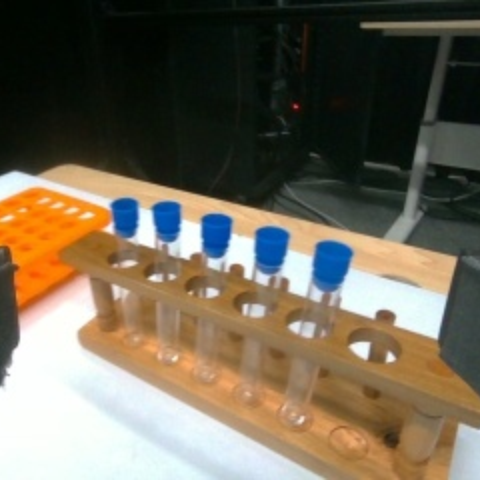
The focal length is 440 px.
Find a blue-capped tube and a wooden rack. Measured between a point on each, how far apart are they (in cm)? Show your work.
Blue-capped tube: pixel (313, 325), depth ≈ 20.7 cm
Wooden rack: pixel (345, 447), depth ≈ 23.0 cm
Gap across the image ≈ 7.4 cm
Depth gap = 23.0 − 20.7 = 2.3 cm
Total distance = √(gap across the image² + depth gap²) = √(7.4² + 2.3²) = 7.7 cm
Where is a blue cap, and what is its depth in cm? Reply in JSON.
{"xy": [215, 221], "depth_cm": 22.3}
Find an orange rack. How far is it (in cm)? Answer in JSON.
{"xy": [39, 221], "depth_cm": 41.0}
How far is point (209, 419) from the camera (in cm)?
26.7
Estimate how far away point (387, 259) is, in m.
0.433
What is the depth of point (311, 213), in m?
1.832
